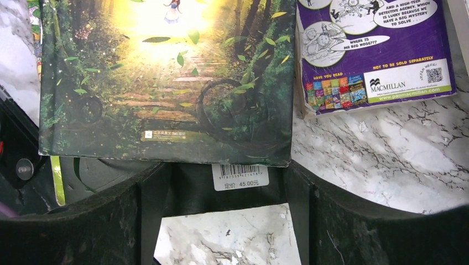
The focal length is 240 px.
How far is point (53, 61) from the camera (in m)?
0.131
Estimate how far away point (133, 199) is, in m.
0.092
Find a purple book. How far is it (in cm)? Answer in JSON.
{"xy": [373, 45], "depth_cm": 21.4}
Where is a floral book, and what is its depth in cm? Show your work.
Position in the image: (168, 71)
Edges: (41, 78), (293, 83)
Size in the image = √((293 − 41)² + (83 − 78)²) = 252 px
Real size ≈ 13.8 cm
Distance = focal length × real size ÷ size in the image = 240 × 13.8 ÷ 252 = 13.1 cm
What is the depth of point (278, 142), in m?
0.123
